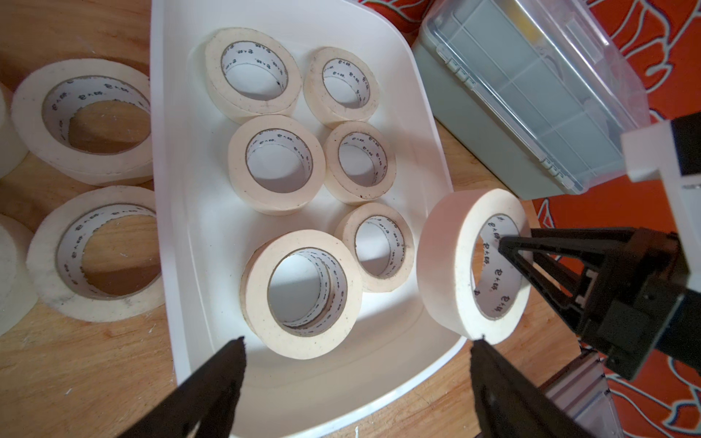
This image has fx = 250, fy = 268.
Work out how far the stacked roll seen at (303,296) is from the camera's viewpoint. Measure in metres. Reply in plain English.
Somewhere near 0.306 m.
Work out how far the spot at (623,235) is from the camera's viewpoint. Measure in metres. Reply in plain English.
Somewhere near 0.186 m.
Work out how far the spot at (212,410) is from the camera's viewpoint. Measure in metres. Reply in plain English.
Somewhere near 0.079 m.
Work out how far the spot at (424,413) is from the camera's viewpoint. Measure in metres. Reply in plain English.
Somewhere near 0.344 m.
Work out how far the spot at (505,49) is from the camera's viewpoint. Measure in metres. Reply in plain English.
Somewhere near 0.351 m.
